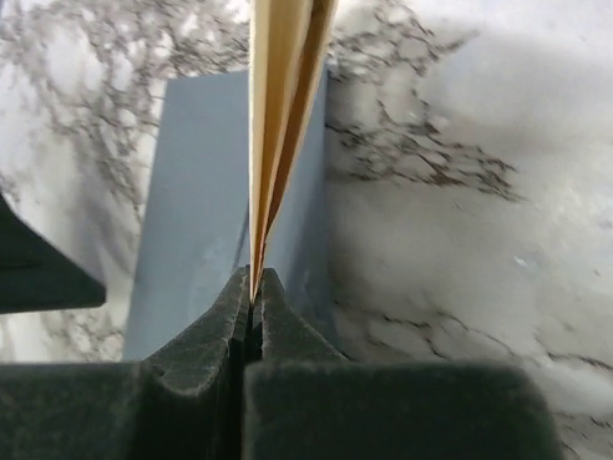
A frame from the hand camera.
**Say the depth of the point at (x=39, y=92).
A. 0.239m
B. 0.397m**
B

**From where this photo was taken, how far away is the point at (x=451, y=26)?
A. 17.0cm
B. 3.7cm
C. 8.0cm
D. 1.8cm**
A

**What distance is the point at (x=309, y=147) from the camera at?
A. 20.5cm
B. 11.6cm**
A

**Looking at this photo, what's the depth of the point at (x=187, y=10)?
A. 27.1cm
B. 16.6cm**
A

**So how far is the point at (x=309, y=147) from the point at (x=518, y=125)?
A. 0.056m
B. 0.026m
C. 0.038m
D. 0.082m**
D

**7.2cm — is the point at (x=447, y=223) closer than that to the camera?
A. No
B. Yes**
A

